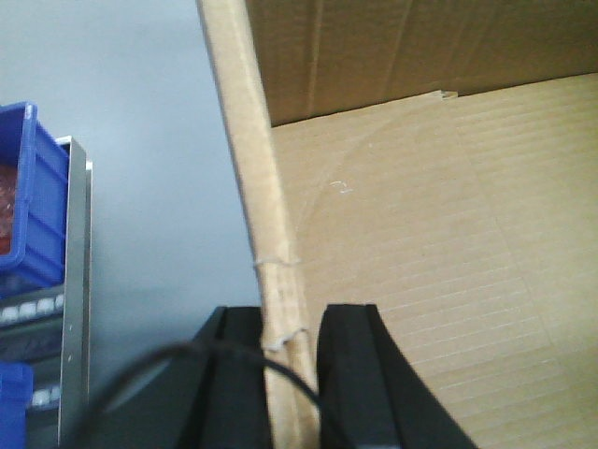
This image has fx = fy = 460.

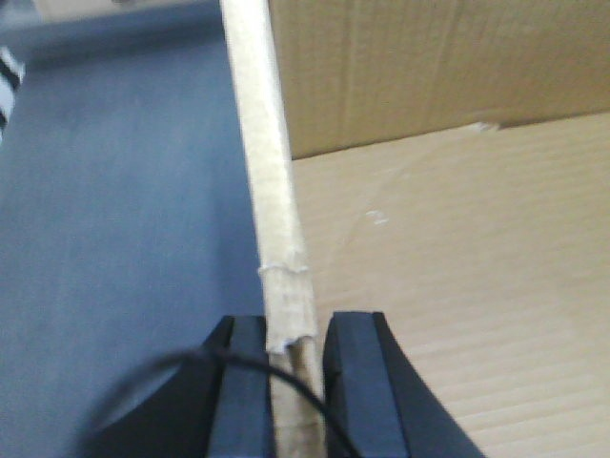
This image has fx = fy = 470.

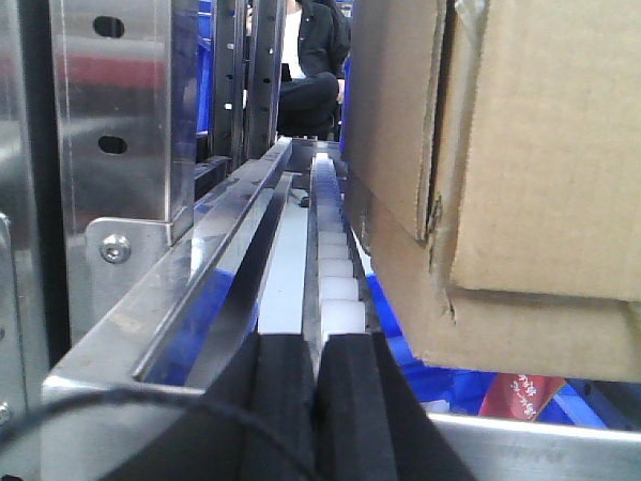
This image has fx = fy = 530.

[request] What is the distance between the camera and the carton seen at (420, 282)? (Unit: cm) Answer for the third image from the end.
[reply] 29.5 centimeters
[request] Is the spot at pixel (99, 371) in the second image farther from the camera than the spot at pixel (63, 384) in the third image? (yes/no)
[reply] yes
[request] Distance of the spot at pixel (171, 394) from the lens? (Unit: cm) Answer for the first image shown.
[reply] 7.8 centimeters
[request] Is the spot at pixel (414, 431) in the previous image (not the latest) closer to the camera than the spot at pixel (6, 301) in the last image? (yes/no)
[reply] yes
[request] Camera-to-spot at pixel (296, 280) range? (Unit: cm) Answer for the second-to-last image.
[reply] 10.3 centimeters
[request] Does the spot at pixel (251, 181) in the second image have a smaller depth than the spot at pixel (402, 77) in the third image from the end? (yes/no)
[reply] yes
